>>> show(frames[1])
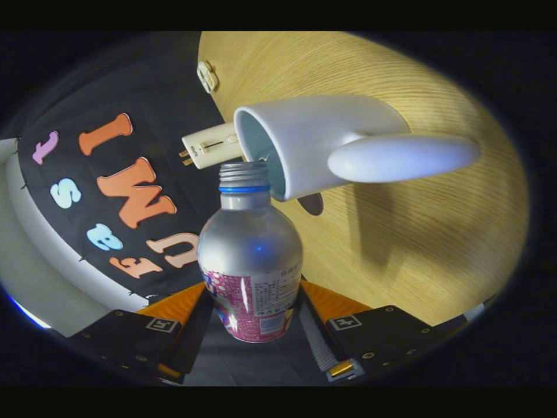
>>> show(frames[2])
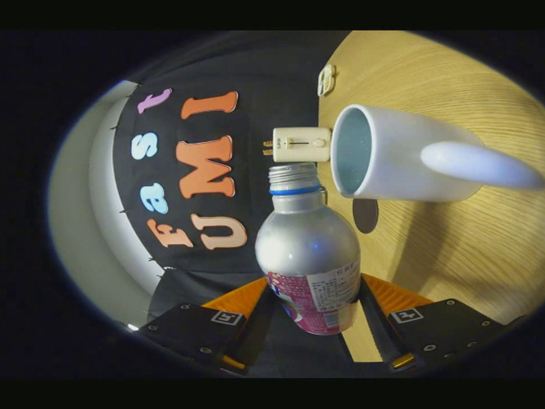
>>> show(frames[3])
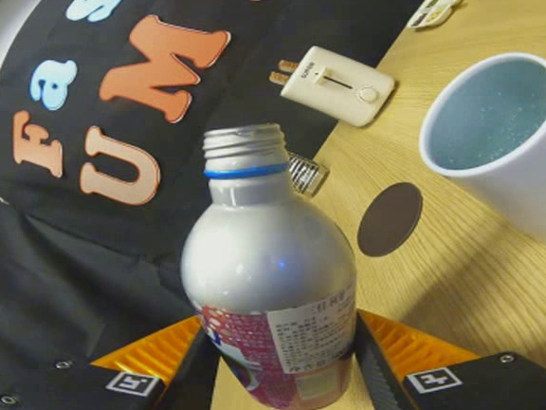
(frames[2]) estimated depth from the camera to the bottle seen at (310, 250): 3.6 inches.
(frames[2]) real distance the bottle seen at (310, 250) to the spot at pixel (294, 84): 33.8 inches.
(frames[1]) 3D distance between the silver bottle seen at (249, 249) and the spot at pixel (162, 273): 54.0 inches.
